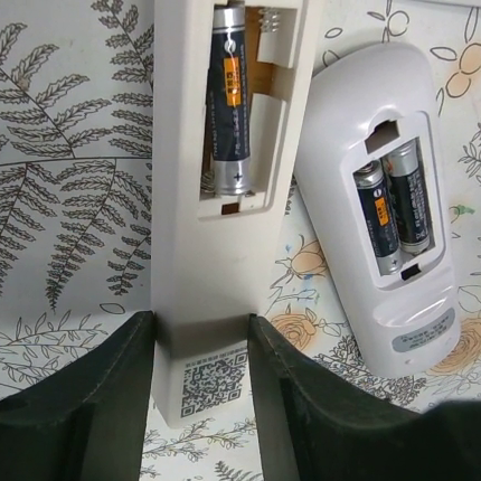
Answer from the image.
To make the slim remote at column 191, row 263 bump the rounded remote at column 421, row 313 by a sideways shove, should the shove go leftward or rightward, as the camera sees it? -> Rightward.
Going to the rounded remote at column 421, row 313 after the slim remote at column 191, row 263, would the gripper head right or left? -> Right.
